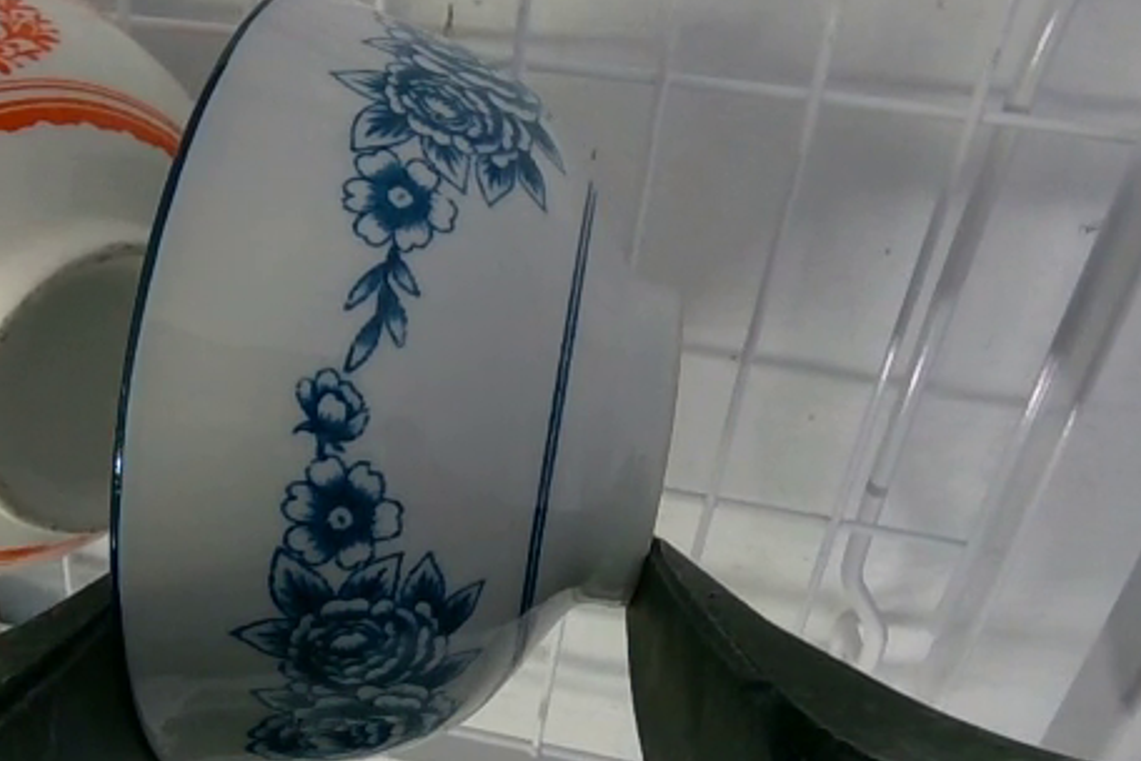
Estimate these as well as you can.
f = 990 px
Give me the width of the blue-and-white bowl near [396, 426], please. In cm, please.
6.3

Along its longest axis, how long is the blue-and-white bowl near [396, 426], in cm?
8.9

Which is closer to where the photo was taken from, the blue-and-white bowl near [396, 426] or the dish rack?
blue-and-white bowl

distance from the blue-and-white bowl near [396, 426] to the dish rack near [897, 88], in cm?
16.0

